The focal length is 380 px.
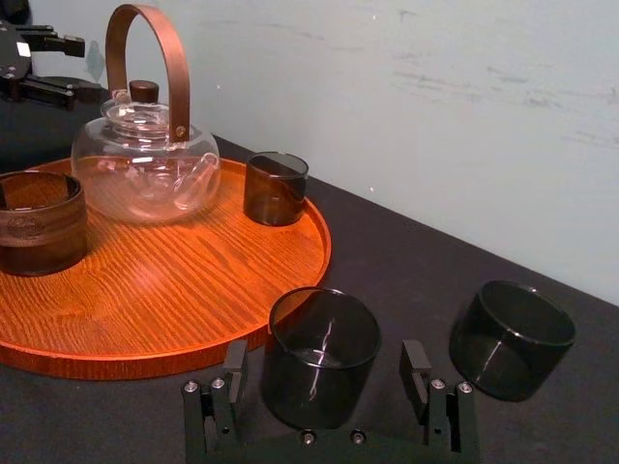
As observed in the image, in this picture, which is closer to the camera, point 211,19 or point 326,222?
point 326,222

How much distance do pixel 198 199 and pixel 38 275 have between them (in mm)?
148

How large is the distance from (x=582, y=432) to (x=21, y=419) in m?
0.348

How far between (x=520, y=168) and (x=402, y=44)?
195 mm

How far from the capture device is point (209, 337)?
0.271 meters

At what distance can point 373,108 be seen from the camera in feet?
1.597

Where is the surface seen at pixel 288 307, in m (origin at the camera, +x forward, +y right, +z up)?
(0.243, -0.015, -0.044)

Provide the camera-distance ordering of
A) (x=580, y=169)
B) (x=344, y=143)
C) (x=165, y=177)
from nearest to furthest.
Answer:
(x=165, y=177) < (x=580, y=169) < (x=344, y=143)

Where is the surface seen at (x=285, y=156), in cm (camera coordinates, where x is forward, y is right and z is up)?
(42.9, -2.9, 9.2)

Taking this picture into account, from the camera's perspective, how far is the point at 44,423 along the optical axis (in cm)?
20.6

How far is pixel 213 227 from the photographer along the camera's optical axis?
39.7 cm

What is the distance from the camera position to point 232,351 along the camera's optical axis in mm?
168

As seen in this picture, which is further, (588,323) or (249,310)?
(588,323)

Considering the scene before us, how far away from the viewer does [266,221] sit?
41.5 cm

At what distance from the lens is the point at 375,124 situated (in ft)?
1.617

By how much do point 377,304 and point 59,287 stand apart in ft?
0.844

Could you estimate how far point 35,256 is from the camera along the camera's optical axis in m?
0.281

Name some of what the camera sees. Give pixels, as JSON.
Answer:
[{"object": "glass", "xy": [319, 357]}]
